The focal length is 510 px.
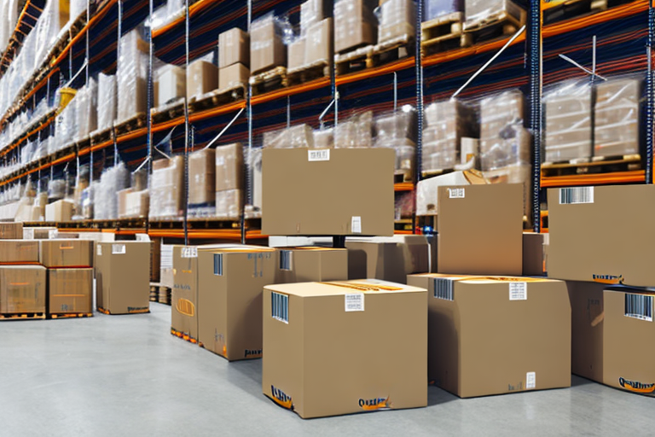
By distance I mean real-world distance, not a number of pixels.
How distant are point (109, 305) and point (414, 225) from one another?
2.75m

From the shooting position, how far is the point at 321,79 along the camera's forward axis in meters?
4.21

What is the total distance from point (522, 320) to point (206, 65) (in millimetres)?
4148

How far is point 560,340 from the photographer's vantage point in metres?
2.32

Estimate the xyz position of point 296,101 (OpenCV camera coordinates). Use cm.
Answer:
(-28, -107, 468)

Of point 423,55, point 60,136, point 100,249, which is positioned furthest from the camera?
point 60,136

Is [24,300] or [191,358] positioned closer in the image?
[191,358]

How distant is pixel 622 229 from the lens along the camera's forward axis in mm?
2225

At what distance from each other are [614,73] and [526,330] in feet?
5.40

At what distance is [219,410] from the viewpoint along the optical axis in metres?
2.04

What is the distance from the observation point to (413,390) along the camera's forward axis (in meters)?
2.08

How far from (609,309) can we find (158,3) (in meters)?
5.93

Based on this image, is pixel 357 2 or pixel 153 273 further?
pixel 153 273

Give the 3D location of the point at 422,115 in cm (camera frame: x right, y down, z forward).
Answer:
(67, -72, 361)

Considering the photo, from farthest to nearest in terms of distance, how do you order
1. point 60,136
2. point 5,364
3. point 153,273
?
point 60,136
point 153,273
point 5,364

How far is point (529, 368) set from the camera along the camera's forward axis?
2.27 metres

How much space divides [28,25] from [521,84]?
12762 millimetres

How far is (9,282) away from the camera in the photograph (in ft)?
13.5

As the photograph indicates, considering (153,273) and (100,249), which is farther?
(153,273)

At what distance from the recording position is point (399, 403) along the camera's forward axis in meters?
2.05

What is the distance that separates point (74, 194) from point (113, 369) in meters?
6.89

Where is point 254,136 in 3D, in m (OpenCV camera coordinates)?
(-0.69, -0.78, 4.87)

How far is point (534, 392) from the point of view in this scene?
2281mm
